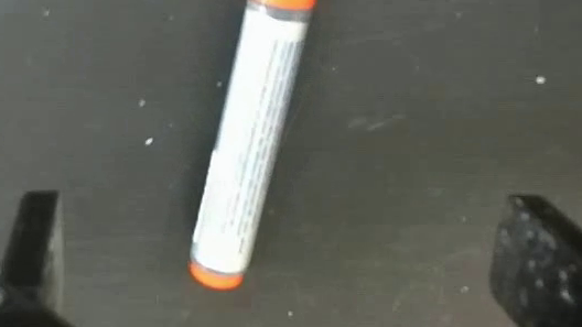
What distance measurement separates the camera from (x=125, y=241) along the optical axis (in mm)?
262

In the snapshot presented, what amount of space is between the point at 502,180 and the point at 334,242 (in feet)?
0.187

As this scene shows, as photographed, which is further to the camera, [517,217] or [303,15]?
[303,15]

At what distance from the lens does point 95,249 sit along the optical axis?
0.857 feet

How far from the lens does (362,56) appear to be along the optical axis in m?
0.249

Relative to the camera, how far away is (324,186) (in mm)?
268

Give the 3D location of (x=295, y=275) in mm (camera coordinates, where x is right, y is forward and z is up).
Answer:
(1, 283, -38)

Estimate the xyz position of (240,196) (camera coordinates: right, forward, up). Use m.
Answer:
(-0.015, 0.246, -0.010)

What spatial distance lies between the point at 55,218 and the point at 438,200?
167mm

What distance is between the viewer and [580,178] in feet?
0.941

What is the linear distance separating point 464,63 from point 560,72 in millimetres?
30

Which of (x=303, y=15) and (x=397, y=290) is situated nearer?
(x=303, y=15)

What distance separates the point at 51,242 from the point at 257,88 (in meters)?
0.108

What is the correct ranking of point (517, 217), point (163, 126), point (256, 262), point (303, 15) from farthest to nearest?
1. point (256, 262)
2. point (163, 126)
3. point (303, 15)
4. point (517, 217)

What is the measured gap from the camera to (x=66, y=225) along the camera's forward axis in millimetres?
255

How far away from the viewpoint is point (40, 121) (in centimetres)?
23.6

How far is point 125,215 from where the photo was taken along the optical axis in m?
0.258

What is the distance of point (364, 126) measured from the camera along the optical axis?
0.260m

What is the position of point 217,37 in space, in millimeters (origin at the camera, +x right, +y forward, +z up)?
(-21, 235, 37)

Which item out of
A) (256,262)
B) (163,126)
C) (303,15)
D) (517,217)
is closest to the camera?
(517,217)

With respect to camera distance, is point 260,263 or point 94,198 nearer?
point 94,198

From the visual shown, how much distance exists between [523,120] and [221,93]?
0.315ft
